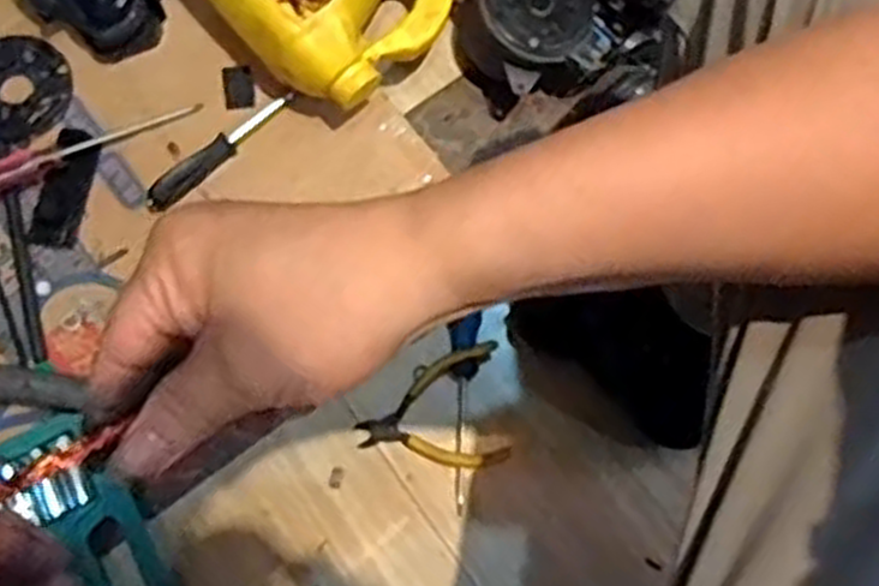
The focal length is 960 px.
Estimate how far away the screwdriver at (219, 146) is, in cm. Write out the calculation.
Edges: (149, 209), (291, 93)
Real size across the line of sight ≈ 15.0 cm
Size in the image = √((291 - 149)² + (209 - 93)²) = 183 px
Depth = focal length × real size / size in the image = 960 × 15.0 / 183 = 78.7 cm
